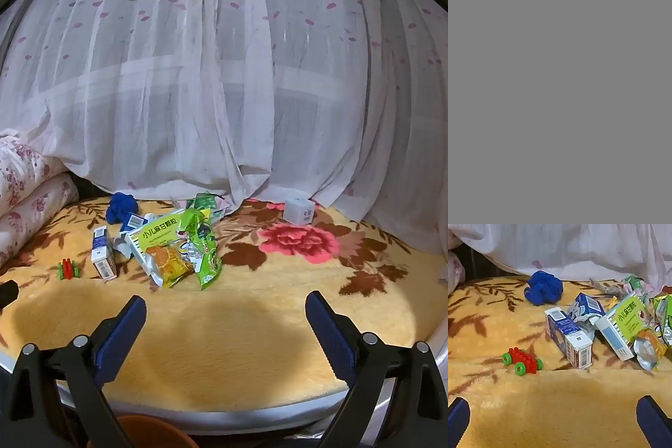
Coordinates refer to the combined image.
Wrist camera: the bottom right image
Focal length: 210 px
Estimate the distance between the camera and the orange snack wrapper near (650,349).
[a] 29.8 centimetres [b] 21.0 centimetres
[a] 29.8 centimetres
In the real world, how wide is the blue cloth ball near (544,288)?
[a] 0.9 centimetres [b] 9.5 centimetres [c] 2.0 centimetres [d] 4.4 centimetres
[b] 9.5 centimetres
Which of the crushed blue carton near (587,308) and the blue cloth ball near (544,288) is at the greater distance from the camera?
[a] the crushed blue carton [b] the blue cloth ball
[b] the blue cloth ball
